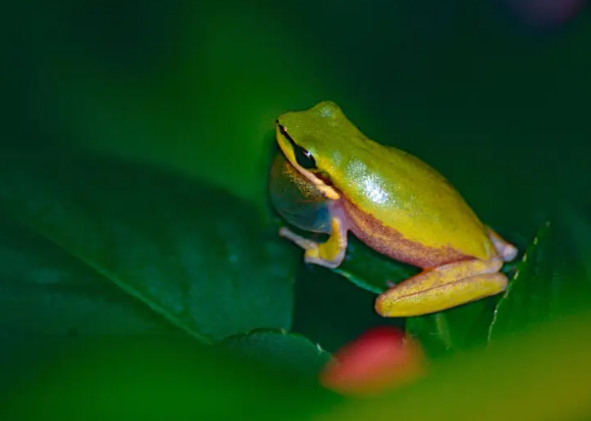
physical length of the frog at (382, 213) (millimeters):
24
